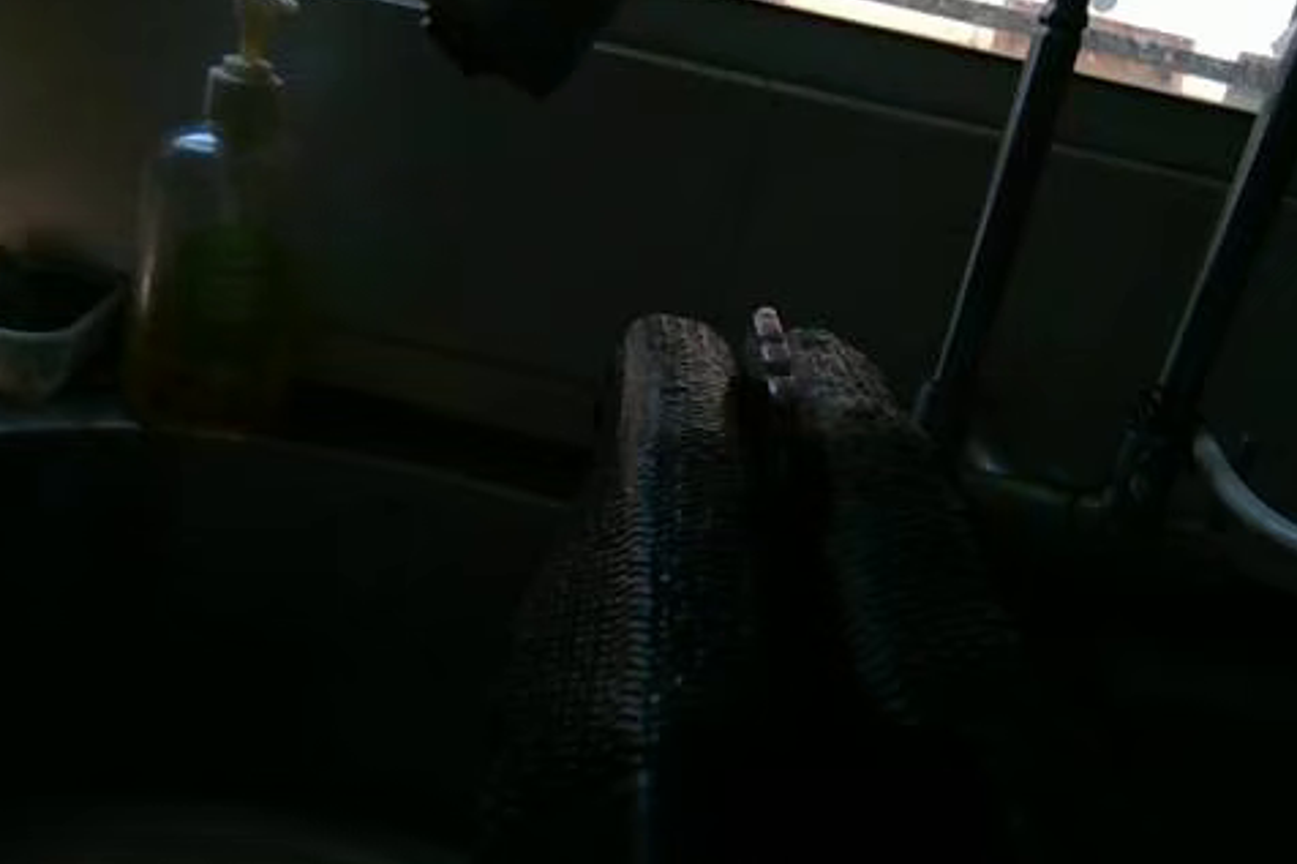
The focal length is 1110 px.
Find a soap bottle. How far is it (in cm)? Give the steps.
Position in the image: (211, 331)
Edges: (209, 426), (215, 66)
Apparent size = √((215 − 209)² + (426 − 66)²) = 360 px
Physical size ≈ 15.7 cm
Depth = focal length × physical size ÷ apparent size = 1110 × 15.7 ÷ 360 = 48.4 cm
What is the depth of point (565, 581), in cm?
6.8
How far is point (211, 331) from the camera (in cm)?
47.2
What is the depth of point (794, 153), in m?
0.51
